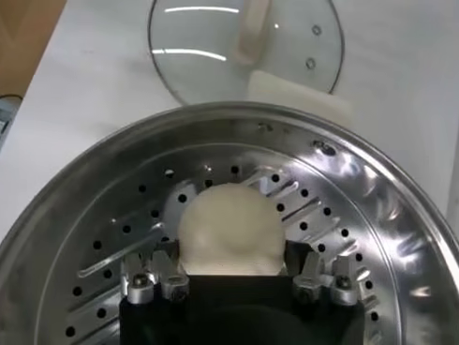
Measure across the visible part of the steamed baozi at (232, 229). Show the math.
Physical size: about 8.0 cm
Edges: (178, 229), (284, 229)
Size in pixels = 284 - 178 = 106 px
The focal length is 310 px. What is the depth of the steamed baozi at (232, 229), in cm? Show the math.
Distance = focal length * physical size / size in pixels = 310 * 8.0 / 106 = 23.4 cm
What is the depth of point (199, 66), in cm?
42.6
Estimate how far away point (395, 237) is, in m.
0.218
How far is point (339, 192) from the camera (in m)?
0.253
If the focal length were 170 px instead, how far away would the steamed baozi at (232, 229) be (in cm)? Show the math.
Distance = focal length * physical size / size in pixels = 170 * 8.0 / 106 = 12.8 cm
